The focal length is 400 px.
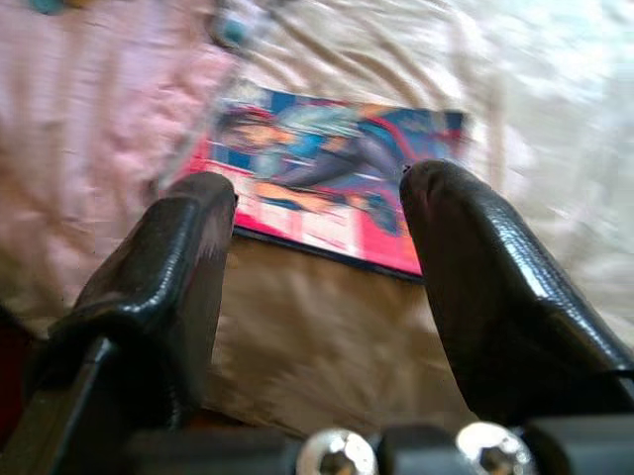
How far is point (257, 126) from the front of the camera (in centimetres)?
34.4

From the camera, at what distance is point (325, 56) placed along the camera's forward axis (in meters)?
0.408

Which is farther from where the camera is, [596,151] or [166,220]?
[596,151]

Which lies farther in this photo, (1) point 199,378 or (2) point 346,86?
(2) point 346,86

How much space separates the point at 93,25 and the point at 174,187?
39.0 cm

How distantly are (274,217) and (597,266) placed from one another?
22.5cm

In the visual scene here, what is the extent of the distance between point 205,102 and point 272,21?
15.8cm

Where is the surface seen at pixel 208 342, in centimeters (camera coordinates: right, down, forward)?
(-2.0, 2.1, 7.6)

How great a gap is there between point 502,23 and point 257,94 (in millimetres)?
285

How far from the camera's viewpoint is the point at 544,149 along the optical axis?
318 millimetres

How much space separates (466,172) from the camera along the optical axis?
0.079 m

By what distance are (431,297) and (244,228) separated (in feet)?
0.710

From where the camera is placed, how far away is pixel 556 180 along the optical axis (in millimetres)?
301

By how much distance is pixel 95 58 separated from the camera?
1.151ft

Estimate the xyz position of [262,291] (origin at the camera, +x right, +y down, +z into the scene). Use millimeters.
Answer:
(-37, 40, 281)

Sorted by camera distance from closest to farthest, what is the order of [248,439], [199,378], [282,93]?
[248,439]
[199,378]
[282,93]

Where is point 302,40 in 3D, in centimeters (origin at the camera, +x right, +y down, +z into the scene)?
(-1.2, -21.3, 42.6)

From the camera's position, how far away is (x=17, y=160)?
1.004 feet

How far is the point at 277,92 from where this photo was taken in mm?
367

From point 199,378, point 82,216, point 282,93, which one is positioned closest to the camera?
point 199,378

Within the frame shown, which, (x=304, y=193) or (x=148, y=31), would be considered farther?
(x=148, y=31)

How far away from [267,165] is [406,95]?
0.501 feet

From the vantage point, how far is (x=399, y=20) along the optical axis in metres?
0.438
